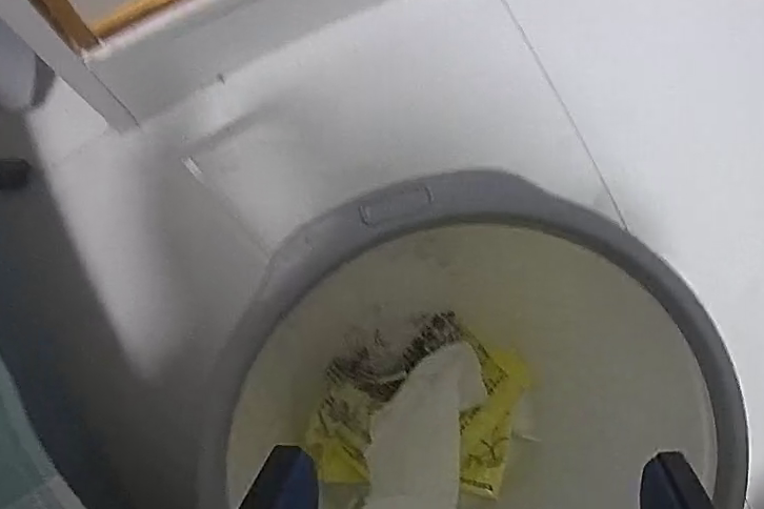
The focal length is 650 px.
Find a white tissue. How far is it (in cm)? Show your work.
Location: (424, 451)
Edges: (370, 425), (462, 444)
Apparent size = √((462 − 370)² + (444 − 425)²) = 94 px
Actual size ≈ 5.9 cm
Distance = focal length × actual size ÷ apparent size = 650 × 5.9 ÷ 94 = 40.8 cm
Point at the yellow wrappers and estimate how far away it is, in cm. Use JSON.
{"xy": [503, 430], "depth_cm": 41.7}
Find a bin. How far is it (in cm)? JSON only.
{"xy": [724, 420], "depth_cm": 23.9}
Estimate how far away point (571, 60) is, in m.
0.477
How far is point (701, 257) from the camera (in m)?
0.495
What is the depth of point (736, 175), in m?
0.504
